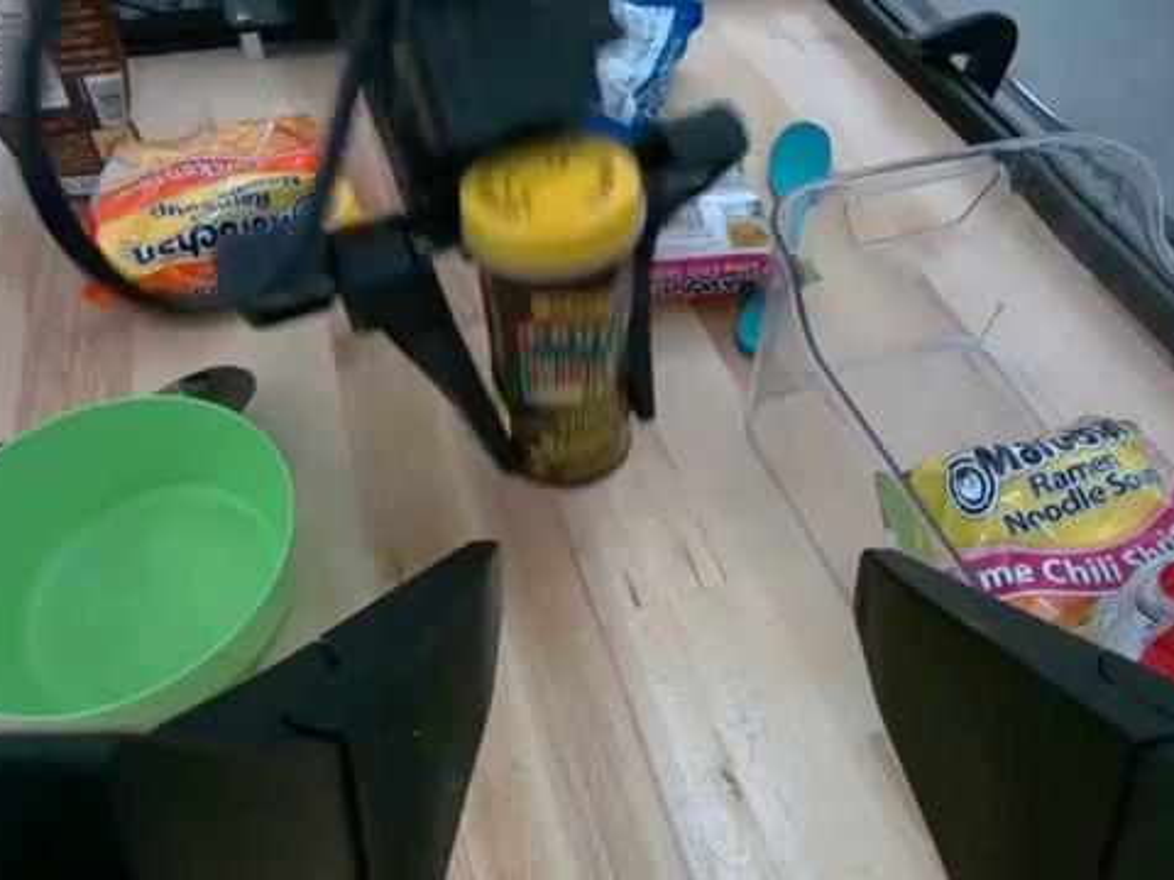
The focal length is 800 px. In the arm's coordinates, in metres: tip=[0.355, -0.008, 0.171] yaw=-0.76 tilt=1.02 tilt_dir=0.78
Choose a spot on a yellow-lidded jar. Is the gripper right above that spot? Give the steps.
Yellow-lidded jar: at (551, 194)
Where the gripper would land: (615, 855)
Error right in the image ≈ -0.025 m
Error up in the image ≈ 0.124 m
Image right, in the arm's axes = (cos(yaw), sin(yaw)) = (cos(-0.76), sin(-0.76)) = (0.725, -0.689)
Image up, in the arm's axes = (-sin(yaw), cos(yaw)) = (0.689, 0.725)
Move = error right × image right + error up × image up = -0.025 × (0.725, -0.689) + 0.124 × (0.689, 0.725) = (0.067, 0.107) m
Goal = tip + move = (0.355, -0.008) + (0.067, 0.107) = (0.422, 0.099) m
Distance to move = √(0.067² + 0.107²) = 0.126 m
Lined up (within 0.02 m)? 0.126 ≥ 0.02, so no
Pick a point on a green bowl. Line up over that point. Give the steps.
Green bowl: at (96, 597)
Where the gripper would land: (615, 855)
Error right in the image ≈ -0.194 m
Error up in the image ≈ 0.083 m
Image right, in the arm's axes = (cos(yaw), sin(yaw)) = (cos(-0.76), sin(-0.76)) = (0.725, -0.689)
Image up, in the arm's axes = (-sin(yaw), cos(yaw)) = (0.689, 0.725)
Move = error right × image right + error up × image up = -0.194 × (0.725, -0.689) + 0.083 × (0.689, 0.725) = (-0.083, 0.194) m
Goal = tip + move = (0.355, -0.008) + (-0.083, 0.194) = (0.272, 0.186) m
Distance to move = √((-0.083)² + 0.194²) = 0.211 m
Lined up to begin with (within 0.02 m)? 0.211 ≥ 0.02, so no
